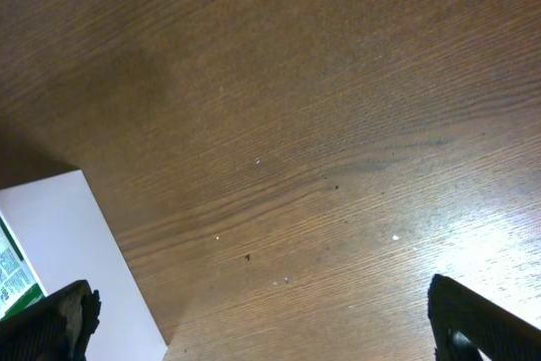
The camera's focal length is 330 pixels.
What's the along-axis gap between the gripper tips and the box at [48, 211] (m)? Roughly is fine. It's 0.13 m.
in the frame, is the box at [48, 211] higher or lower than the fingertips In the frame, the box at [48, 211] appears higher than the fingertips.
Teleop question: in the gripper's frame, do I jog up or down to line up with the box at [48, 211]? It's down in the gripper's frame.
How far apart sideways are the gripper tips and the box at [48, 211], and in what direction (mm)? Maybe 145 mm to the left.
